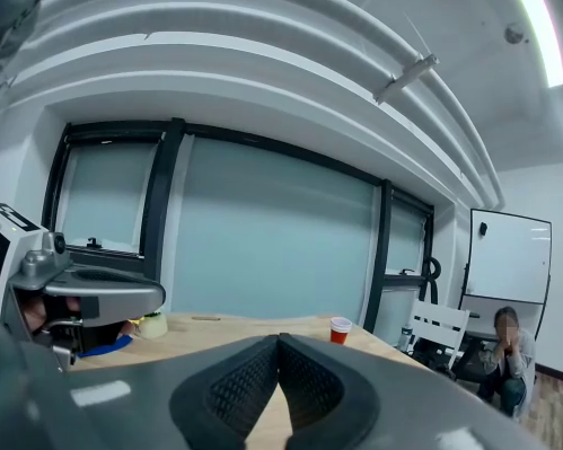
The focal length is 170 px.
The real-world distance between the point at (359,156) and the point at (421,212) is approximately one hundred twenty-three centimetres.
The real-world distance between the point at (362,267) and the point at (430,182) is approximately one hundred two centimetres.
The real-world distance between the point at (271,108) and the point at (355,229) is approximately one hundred seven centimetres.
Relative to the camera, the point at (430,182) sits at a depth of one hundred twenty-six centimetres.
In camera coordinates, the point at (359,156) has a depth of one hundred fifteen centimetres.
